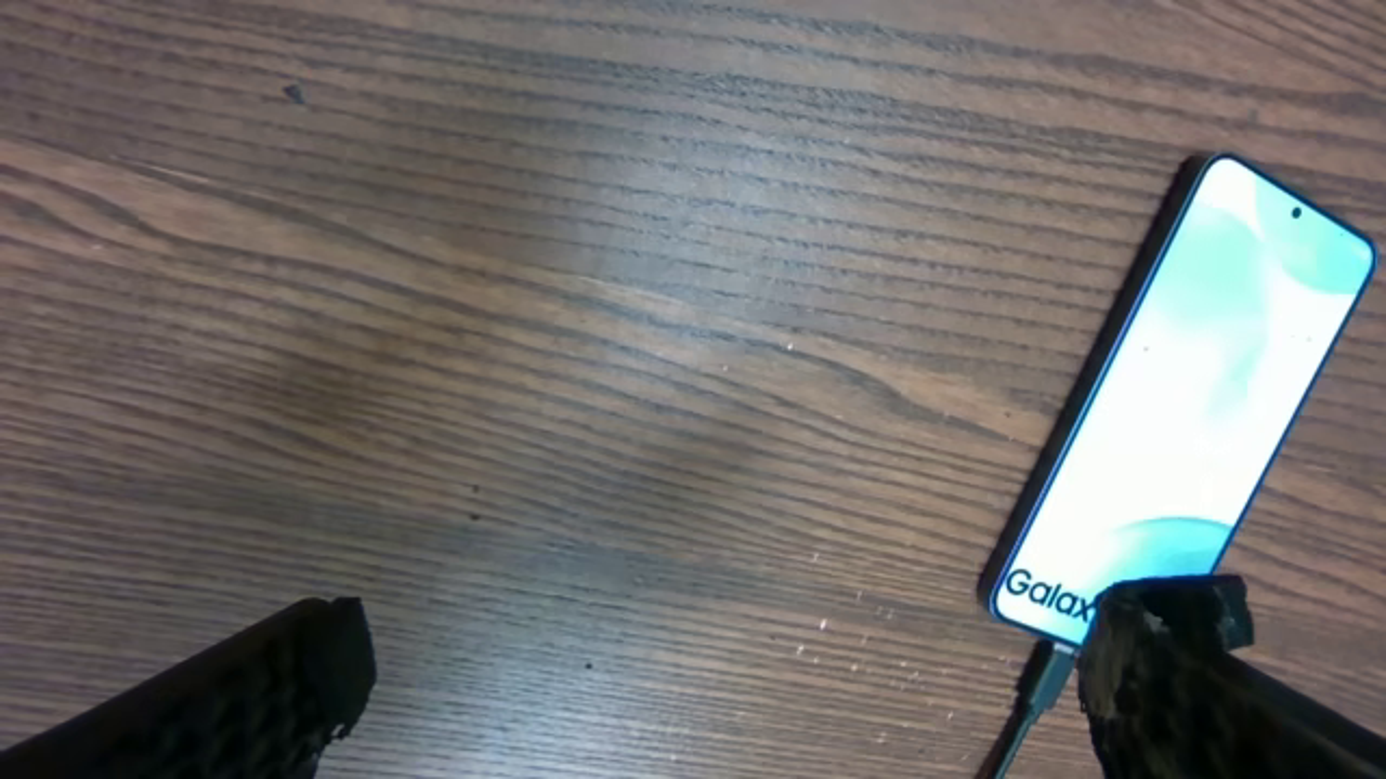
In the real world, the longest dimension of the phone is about 15.7 centimeters.
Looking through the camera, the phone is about 21.6 centimeters away.
